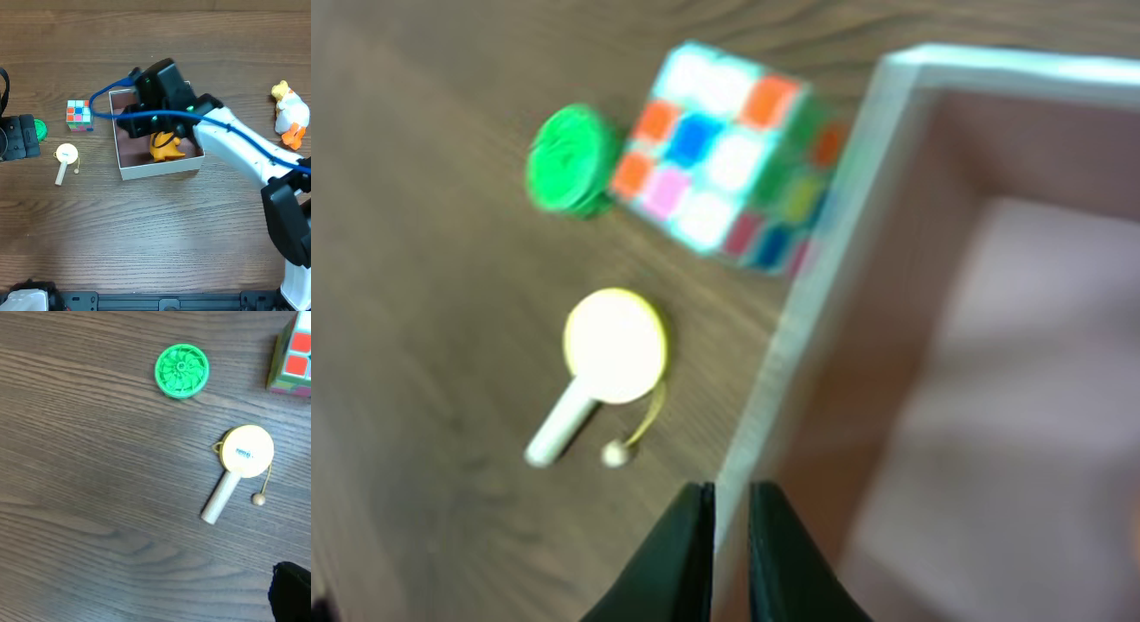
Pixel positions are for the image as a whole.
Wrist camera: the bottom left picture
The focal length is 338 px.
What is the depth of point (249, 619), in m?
0.327
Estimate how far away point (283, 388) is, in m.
0.307
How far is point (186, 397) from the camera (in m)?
0.344
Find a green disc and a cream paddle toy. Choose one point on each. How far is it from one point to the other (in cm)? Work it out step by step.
Green disc: pixel (181, 370), depth: about 32.3 cm
Cream paddle toy: pixel (239, 463), depth: about 31.6 cm
Difference in the image plane: about 10.4 cm
Depth difference = 32.3 - 31.6 = 0.7 cm
Total distance = sqrt(difference in the image plane^2 + depth difference^2) = sqrt(10.4^2 + 0.7^2) = 10.4 cm
